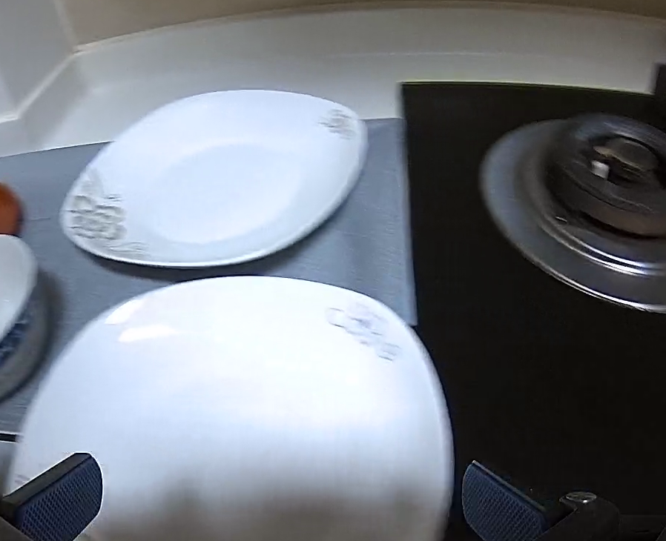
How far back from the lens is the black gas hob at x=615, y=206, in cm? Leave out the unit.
31
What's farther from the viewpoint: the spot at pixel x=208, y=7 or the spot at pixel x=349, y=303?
spot at pixel x=208, y=7
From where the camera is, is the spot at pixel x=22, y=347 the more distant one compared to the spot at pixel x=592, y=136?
No
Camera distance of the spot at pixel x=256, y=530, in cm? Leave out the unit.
23
